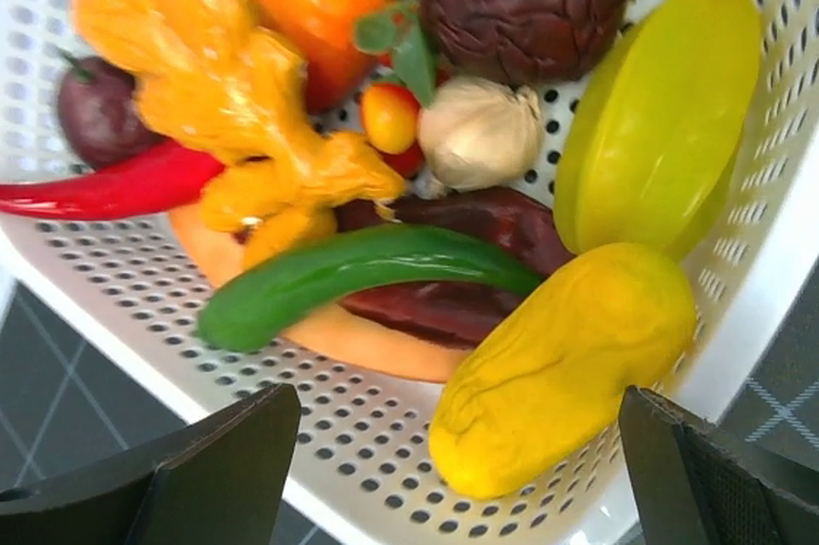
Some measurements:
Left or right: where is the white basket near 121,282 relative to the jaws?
Left.
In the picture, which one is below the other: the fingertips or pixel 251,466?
Pixel 251,466.
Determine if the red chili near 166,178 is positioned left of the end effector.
Yes.
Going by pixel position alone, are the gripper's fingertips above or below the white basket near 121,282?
Below.
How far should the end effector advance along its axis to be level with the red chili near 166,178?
13.7 cm.
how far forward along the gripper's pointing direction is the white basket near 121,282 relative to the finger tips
10.9 cm.
